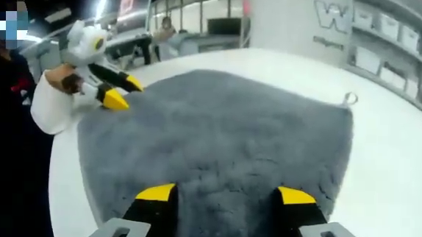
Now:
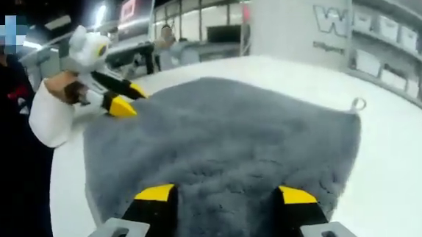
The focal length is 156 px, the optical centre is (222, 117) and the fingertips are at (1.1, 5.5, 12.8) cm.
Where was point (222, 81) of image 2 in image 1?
[216, 73]
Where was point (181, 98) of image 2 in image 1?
[175, 90]
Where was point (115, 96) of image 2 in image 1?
[109, 88]
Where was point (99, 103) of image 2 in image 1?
[94, 95]
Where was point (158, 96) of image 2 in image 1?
[153, 88]
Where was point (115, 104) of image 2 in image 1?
[109, 97]
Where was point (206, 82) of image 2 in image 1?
[201, 75]
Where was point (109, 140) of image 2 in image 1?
[103, 133]
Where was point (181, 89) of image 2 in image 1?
[175, 81]
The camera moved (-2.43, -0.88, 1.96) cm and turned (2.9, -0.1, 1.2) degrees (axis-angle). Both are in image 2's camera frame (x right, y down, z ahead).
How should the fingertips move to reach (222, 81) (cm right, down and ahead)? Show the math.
Same point in image 1: (216, 73)
Lens distortion: small
Without the rotation = (216, 73) rotated by (-2.9, 0.1, -1.2) degrees = (216, 82)
Disparity in x = 216 − 222 = -6 px, too small to triangulate
Depth ≈ 35.3 cm
Right of the camera ≈ 0.1 cm
Down from the camera ≈ -8.3 cm
From the fingertips = (right, down, depth) − fingertips = (0.1, -8.3, 35.3) − (1.1, 5.5, 12.8) = (-1.0, -13.8, 22.5) cm
Is that point where the fingertips would close? no
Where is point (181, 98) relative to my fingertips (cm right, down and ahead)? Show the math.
Same point in image 1: (175, 90)
Lens distortion: small
Without the rotation = (175, 90) rotated by (-2.9, 0.1, -1.2) degrees = (175, 99)
Disparity in x = 175 − 181 = -6 px, too small to triangulate
Depth ≈ 27.5 cm
Right of the camera ≈ -7.4 cm
Down from the camera ≈ -3.4 cm
From the fingertips = (right, down, depth) − fingertips = (-7.4, -3.4, 27.5) − (1.1, 5.5, 12.8) = (-8.5, -8.9, 14.7) cm
Is that point where the fingertips would close? no
